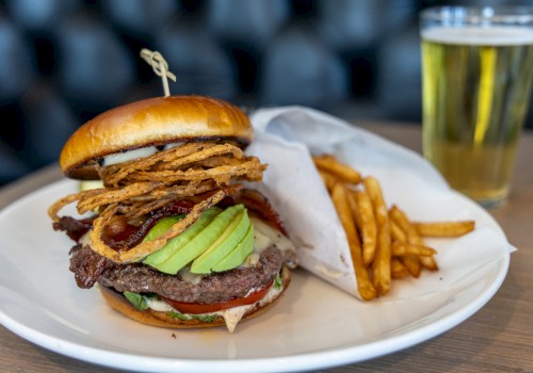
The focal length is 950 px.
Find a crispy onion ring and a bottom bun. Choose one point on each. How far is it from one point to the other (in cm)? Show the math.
Crispy onion ring: at (161, 190), depth ≈ 49.3 cm
Bottom bun: at (176, 322), depth ≈ 49.1 cm
Offset in the image plane ≈ 6.9 cm
Depth offset = 49.3 − 49.1 = 0.2 cm
Total distance = √(offset in the image plane² + depth offset²) = √(6.9² + 0.2²) = 6.9 cm
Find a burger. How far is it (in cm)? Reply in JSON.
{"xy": [174, 213], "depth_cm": 49.6}
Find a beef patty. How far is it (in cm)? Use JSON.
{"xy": [177, 284], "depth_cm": 48.1}
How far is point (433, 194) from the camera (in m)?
0.609
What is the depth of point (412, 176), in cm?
62.5
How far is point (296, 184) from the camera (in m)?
0.566
